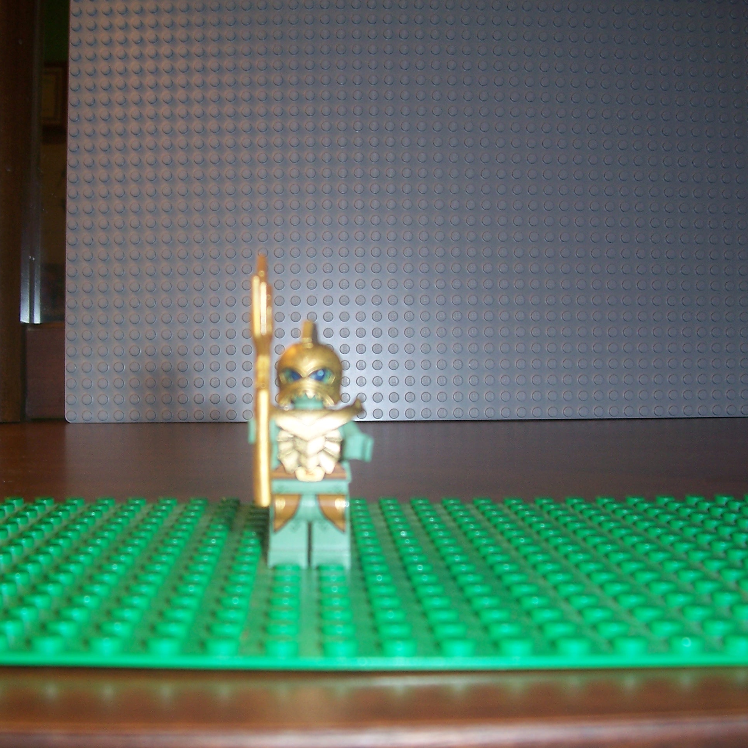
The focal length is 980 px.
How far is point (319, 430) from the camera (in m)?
0.17
